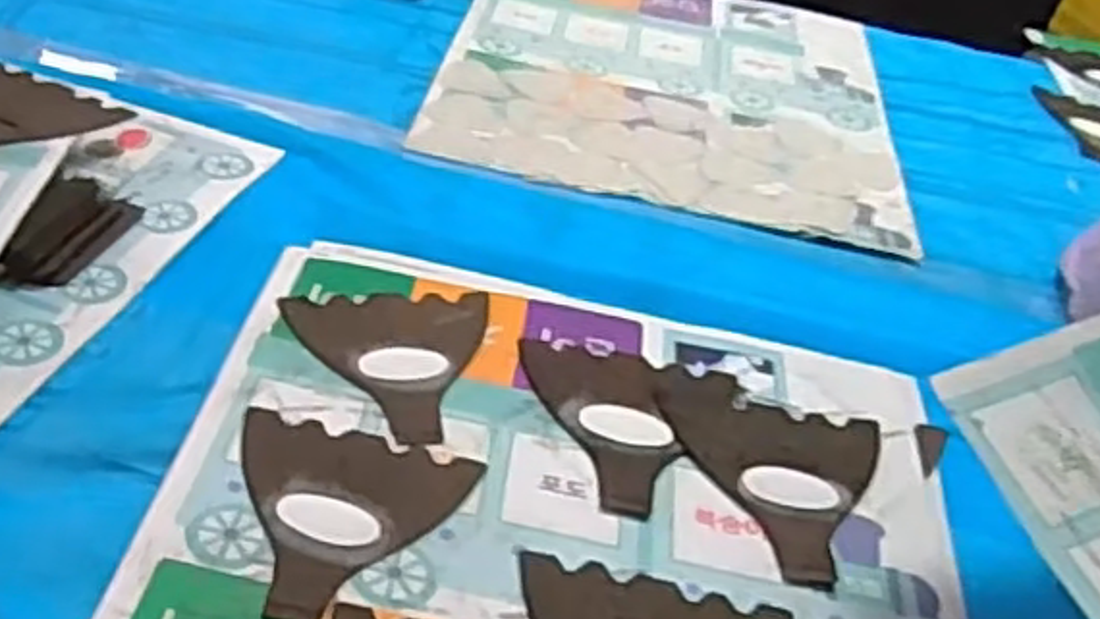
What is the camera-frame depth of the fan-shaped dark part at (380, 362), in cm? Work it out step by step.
Edges: (279, 315), (488, 315)
True size parallel to the image plane ≈ 12.0 cm
Apparent size = 488 − 279 = 209 px
Focal length ≈ 1130 px
Distance = focal length × true size ÷ apparent size = 1130 × 12.0 ÷ 209 = 64.9 cm
